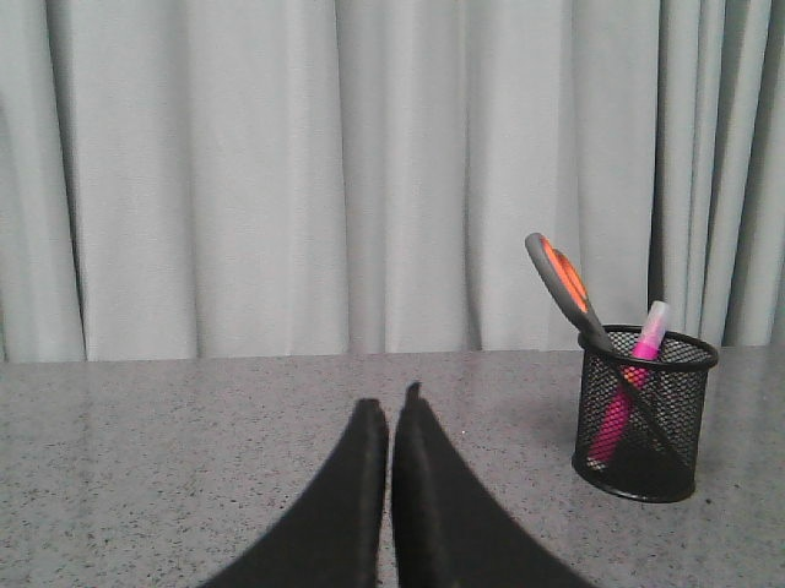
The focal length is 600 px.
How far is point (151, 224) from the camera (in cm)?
58.3
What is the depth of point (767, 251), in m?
0.759
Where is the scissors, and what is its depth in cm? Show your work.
Pixel: (559, 276)
Edge pixels: (534, 233), (604, 350)
Size in pixels = sqrt((604 - 534)^2 + (350 - 233)^2) = 136 px
Real size: about 9.2 cm
Depth = focal length * real size / size in pixels = 600 * 9.2 / 136 = 40.6 cm
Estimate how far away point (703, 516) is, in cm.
38.2
